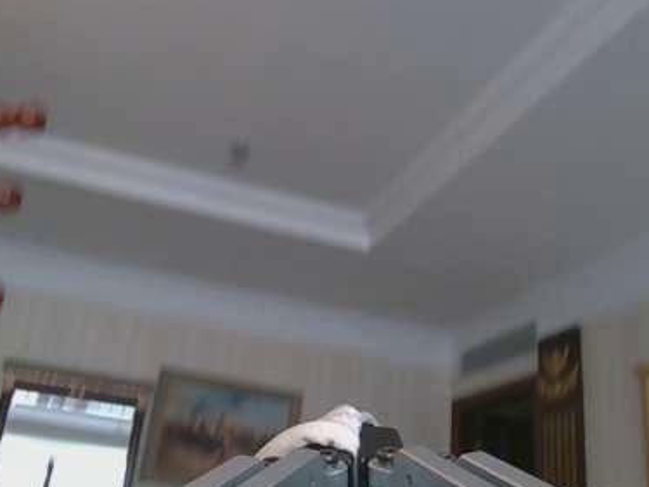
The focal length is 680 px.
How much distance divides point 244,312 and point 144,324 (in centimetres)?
57.5

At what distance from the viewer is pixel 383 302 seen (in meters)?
3.887

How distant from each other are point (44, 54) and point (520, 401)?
275.1 centimetres

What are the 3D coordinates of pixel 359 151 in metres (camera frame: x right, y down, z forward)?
(0.134, -0.353, 2.673)

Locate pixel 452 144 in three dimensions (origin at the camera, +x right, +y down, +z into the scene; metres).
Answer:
(0.460, -0.353, 2.486)

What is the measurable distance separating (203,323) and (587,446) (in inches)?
81.83

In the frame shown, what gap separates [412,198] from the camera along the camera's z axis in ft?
9.147

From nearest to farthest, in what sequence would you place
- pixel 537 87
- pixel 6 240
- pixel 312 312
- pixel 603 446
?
pixel 537 87 → pixel 603 446 → pixel 6 240 → pixel 312 312

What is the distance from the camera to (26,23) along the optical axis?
84.64 inches

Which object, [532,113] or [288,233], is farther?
[288,233]

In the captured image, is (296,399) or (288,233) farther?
(296,399)

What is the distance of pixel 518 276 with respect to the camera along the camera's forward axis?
336.2 centimetres

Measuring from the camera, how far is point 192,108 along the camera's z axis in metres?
2.497

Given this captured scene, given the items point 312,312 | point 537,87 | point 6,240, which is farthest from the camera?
point 312,312

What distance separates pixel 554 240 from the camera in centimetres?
294.4

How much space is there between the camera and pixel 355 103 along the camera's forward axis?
7.800ft

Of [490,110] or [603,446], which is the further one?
[603,446]

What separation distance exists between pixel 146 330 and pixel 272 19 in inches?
85.64

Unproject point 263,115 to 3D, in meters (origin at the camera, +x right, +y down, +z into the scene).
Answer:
(-0.219, -0.461, 2.492)

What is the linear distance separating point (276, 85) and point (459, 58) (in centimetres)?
61.3

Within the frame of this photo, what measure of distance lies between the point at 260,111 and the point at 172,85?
32.2 centimetres

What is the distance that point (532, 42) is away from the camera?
6.664 ft

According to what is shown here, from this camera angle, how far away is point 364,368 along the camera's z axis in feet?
13.325
